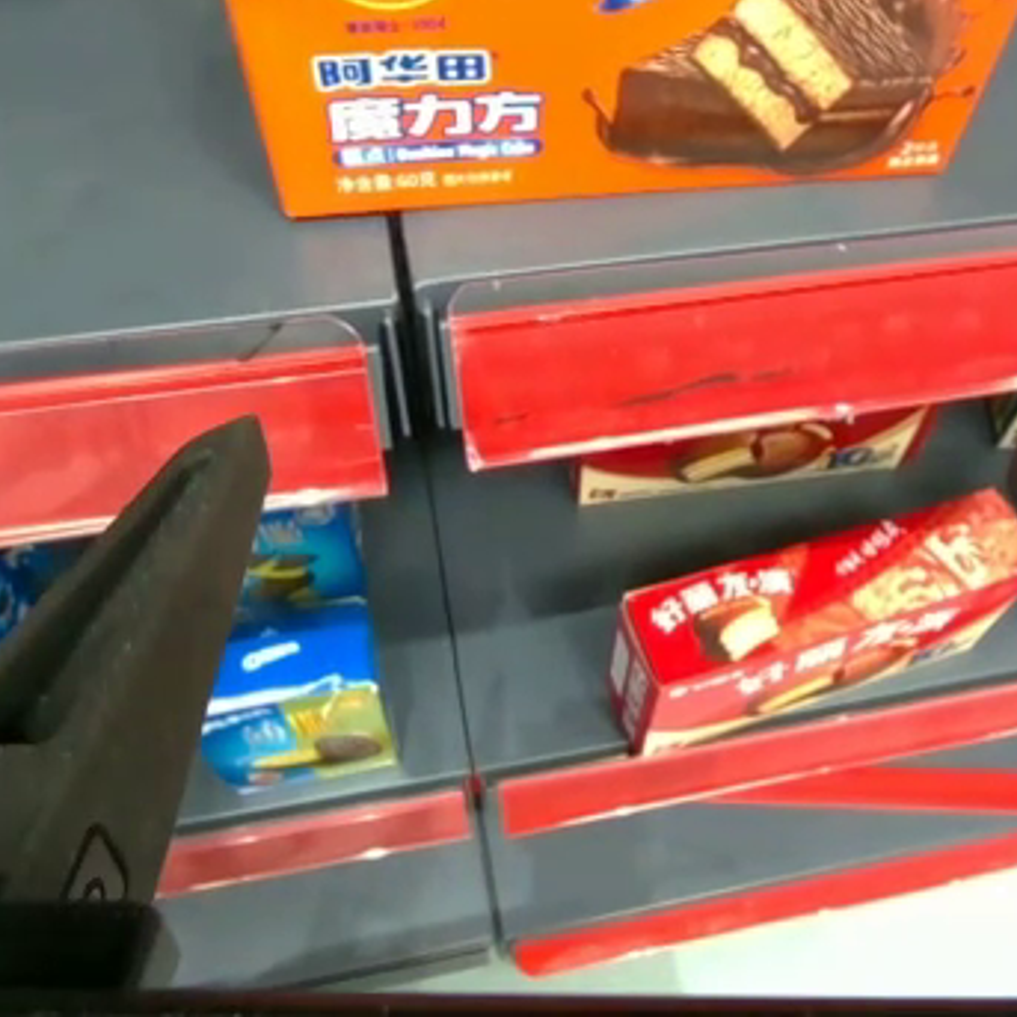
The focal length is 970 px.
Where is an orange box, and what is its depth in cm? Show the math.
Pixel: (627, 69)
Edge pixels: (247, 84), (985, 84)
Size in pixels = 985 - 247 = 738 px
Actual size: about 18.5 cm
Depth = focal length * actual size / size in pixels = 970 * 18.5 / 738 = 24.3 cm
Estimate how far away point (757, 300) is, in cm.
25.4
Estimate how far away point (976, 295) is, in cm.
26.8
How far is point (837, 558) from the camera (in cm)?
55.4
